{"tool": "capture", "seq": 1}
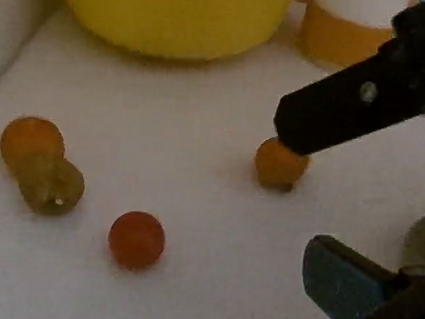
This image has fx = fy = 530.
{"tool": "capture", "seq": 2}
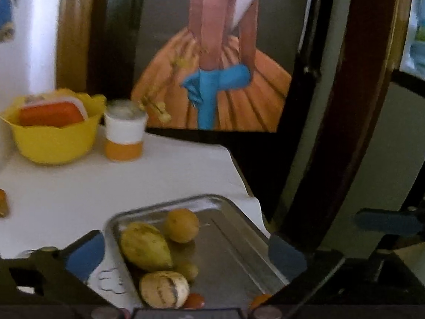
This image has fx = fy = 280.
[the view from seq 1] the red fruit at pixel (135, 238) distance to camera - 21 cm
